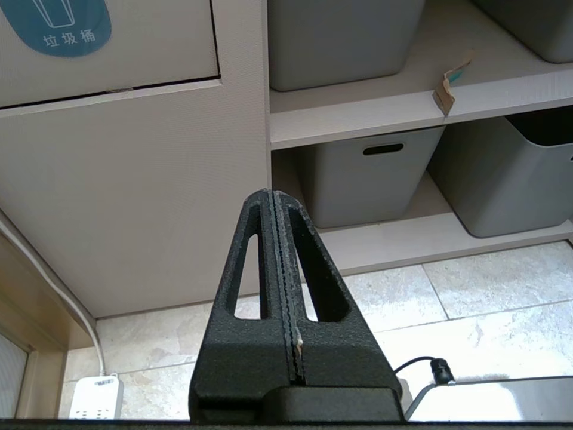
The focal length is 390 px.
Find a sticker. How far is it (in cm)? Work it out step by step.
Pixel: (61, 27)
Opposite edges: (13, 28), (110, 28)
Apparent span = 110 - 13 = 97 px
True span ~ 9.6 cm
Distance from the camera = focal length * true span / apparent span = 390 * 9.6 / 97 = 38.6 cm
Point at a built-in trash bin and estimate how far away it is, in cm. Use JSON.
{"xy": [520, 168], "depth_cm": 71.7}
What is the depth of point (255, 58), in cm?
44.5
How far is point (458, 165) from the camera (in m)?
0.90
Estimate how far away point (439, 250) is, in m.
0.90
